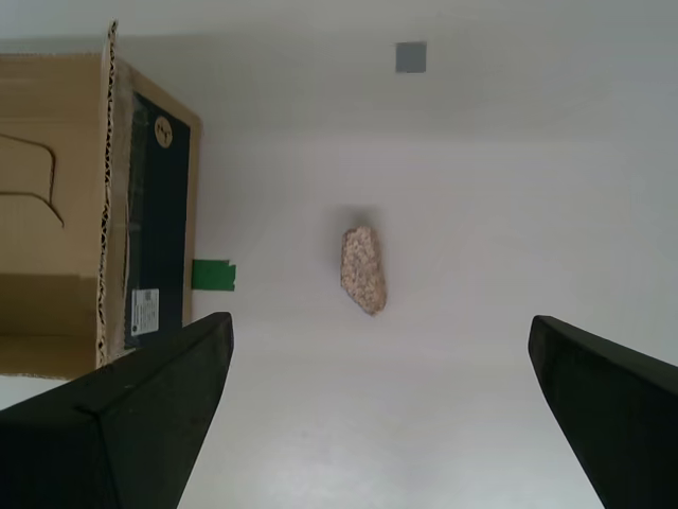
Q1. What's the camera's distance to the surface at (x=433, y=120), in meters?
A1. Roughly 0.330 m.

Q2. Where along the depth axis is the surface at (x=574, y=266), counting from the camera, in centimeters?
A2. 31.6 cm, roughly.

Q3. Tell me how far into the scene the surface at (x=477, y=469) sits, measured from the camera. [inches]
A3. The surface at (x=477, y=469) sits about 12.7 in away.

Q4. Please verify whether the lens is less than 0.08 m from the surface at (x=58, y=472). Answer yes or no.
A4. yes

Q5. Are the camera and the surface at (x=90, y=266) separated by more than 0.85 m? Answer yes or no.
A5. no

